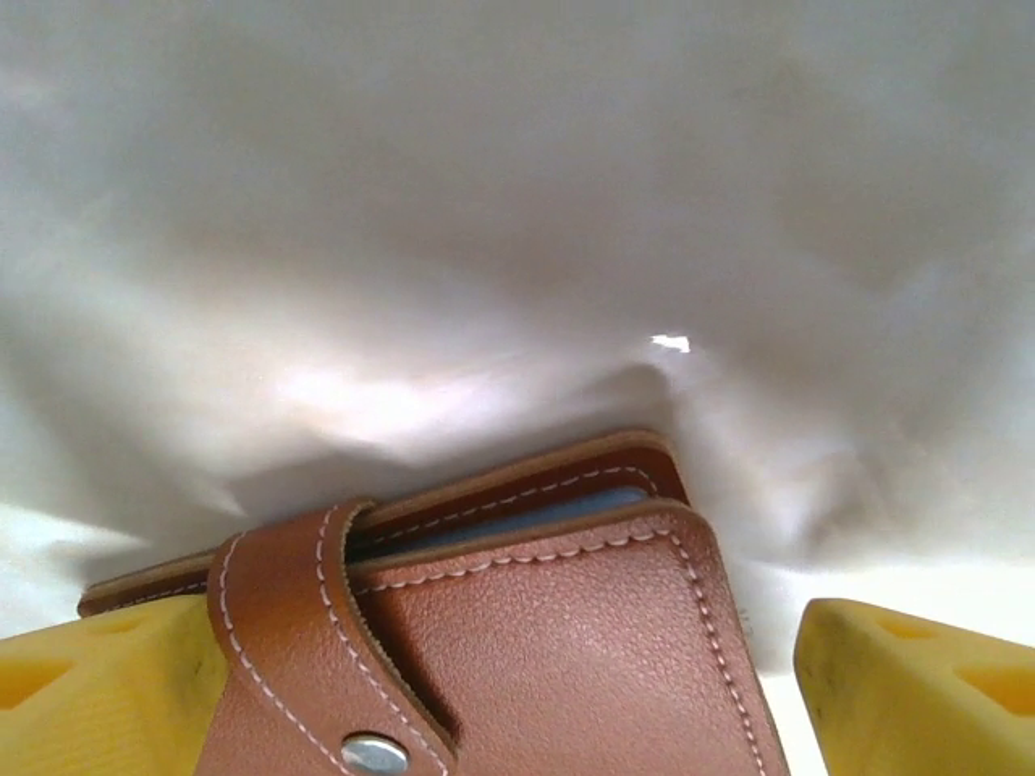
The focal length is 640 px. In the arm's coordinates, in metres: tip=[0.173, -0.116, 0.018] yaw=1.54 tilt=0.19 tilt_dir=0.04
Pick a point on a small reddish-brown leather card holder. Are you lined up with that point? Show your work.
Small reddish-brown leather card holder: pixel (526, 618)
Spot straight below the gripper: (512, 625)
Gap right in the picture ≈ 0.002 m
Gap up in the picture ≈ 0.009 m
Picture right, in the arm's axes = (cos(yaw), sin(yaw)) = (cos(1.54), sin(1.54)) = (0.031, 1.000)
Picture up, in the arm's axes = (-sin(yaw), cos(yaw)) = (-1.000, 0.031)
Move = gap right * picture right + gap up * picture up = 0.002 * (0.031, 1.000) + 0.009 * (-1.000, 0.031) = (-0.009, 0.002) m
Goal = tip + move = (0.173, -0.116) + (-0.009, 0.002) = (0.164, -0.114) m
Distance to move = sqrt((-0.009)^2 + 0.002^2) = 0.009 m
Lined up (within 0.02 m)? 0.009 < 0.02, so yes
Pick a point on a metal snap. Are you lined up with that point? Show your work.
Metal snap: pixel (367, 752)
Spot straight below the gripper: (512, 625)
Gap right in the picture ≈ -0.021 m
Gap up in the picture ≈ -0.018 m
Picture right, in the arm's axes = (cos(yaw), sin(yaw)) = (cos(1.54), sin(1.54)) = (0.031, 1.000)
Picture up, in the arm's axes = (-sin(yaw), cos(yaw)) = (-1.000, 0.031)
Move = gap right * picture right + gap up * picture up = -0.021 * (0.031, 1.000) + (-0.018) * (-1.000, 0.031) = (0.017, -0.022) m
Goal = tip + move = (0.173, -0.116) + (0.017, -0.022) = (0.190, -0.138) m
Distance to move = sqrt(0.017^2 + (-0.022)^2) = 0.028 m
Lined up (within 0.02 m)? 0.028 >= 0.02, so no
